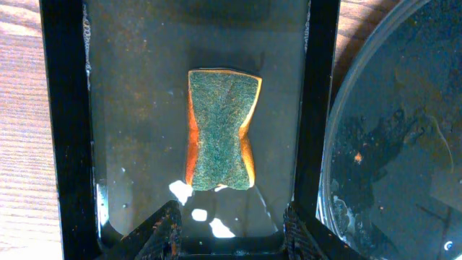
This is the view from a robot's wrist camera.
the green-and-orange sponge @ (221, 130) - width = 4.3 centimetres.
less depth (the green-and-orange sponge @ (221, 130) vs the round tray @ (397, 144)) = The green-and-orange sponge.
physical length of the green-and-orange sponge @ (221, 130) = 8.6 centimetres.
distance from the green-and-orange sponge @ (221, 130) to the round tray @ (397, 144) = 16.6 centimetres.
